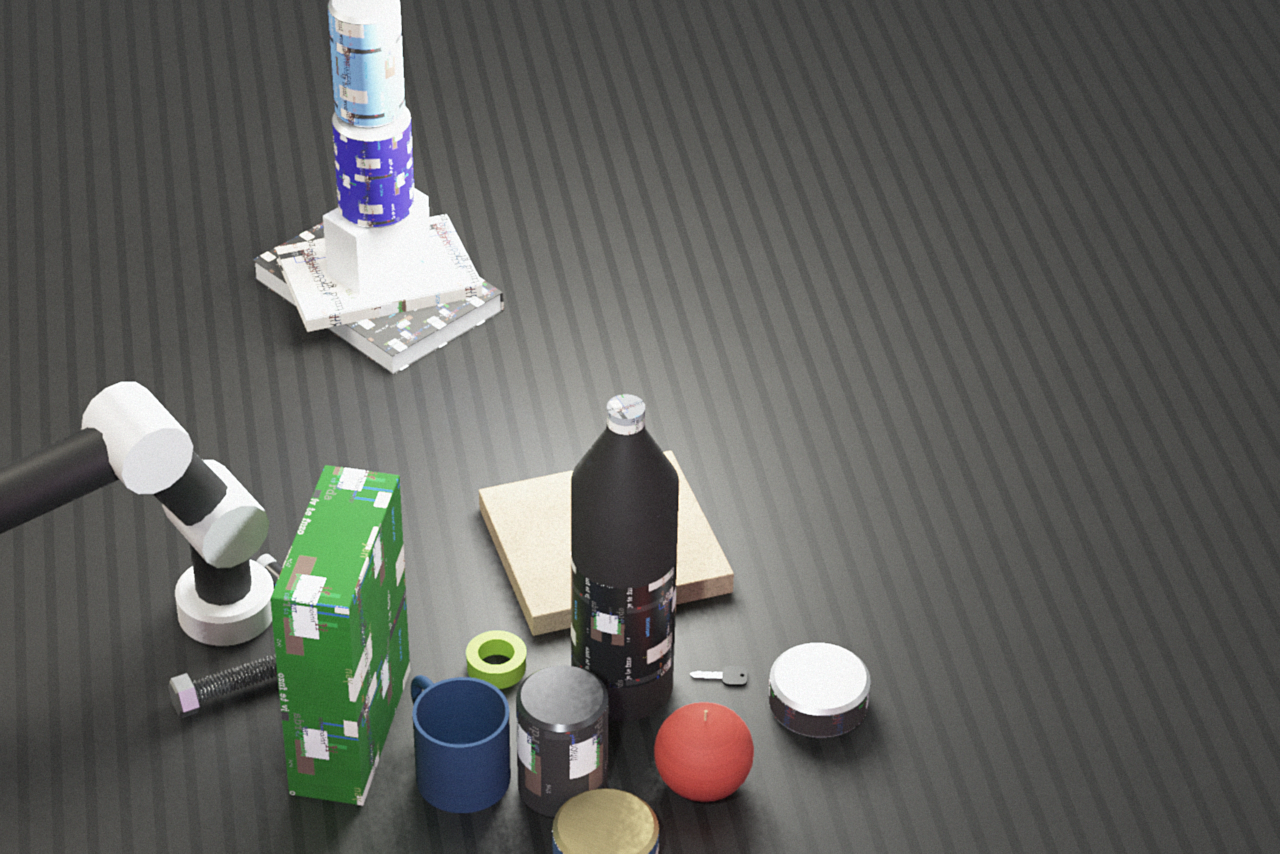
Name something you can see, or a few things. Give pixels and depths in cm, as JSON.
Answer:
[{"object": "can", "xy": [374, 172], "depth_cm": 268.3}, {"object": "book", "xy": [387, 297], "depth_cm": 276.5}]

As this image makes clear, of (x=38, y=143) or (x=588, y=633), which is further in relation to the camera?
(x=38, y=143)

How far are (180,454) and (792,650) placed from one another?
54.4 cm

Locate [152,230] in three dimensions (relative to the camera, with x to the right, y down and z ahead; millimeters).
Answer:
(-503, -203, 2909)

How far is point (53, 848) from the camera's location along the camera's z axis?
2.274m

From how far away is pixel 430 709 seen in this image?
232.0cm

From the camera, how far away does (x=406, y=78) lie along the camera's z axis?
3130mm

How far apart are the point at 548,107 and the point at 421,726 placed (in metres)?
0.980

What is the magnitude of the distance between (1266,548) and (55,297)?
1207 millimetres

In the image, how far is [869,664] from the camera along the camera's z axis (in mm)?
2445

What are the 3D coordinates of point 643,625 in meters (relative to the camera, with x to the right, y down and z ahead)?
(0.003, 0.163, 2.321)

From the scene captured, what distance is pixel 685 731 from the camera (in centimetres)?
228.3

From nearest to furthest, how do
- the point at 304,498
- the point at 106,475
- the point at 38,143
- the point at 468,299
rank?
the point at 106,475 < the point at 304,498 < the point at 468,299 < the point at 38,143

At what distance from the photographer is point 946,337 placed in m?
2.793

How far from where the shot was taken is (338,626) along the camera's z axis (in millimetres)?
2181

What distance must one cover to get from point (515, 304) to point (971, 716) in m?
0.693

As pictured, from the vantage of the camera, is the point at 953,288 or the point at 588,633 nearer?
the point at 588,633

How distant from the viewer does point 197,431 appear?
2668 millimetres
